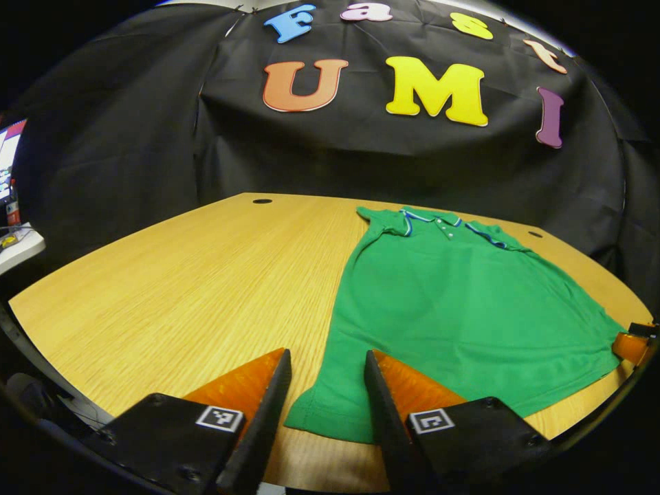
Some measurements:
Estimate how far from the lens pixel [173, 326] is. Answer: around 152 millimetres
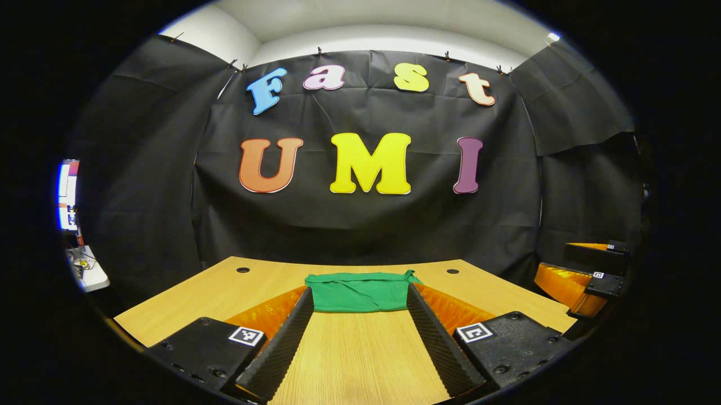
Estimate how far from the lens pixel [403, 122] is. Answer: around 708 millimetres
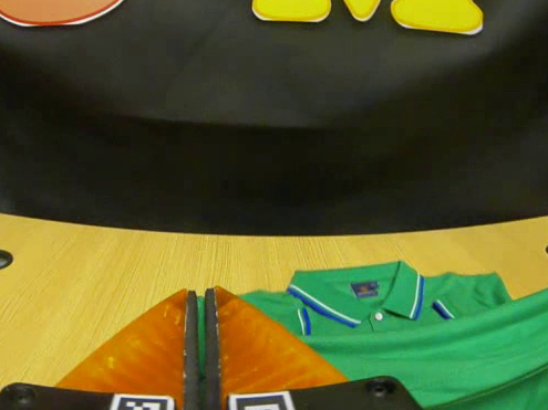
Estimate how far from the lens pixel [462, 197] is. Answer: around 561 millimetres
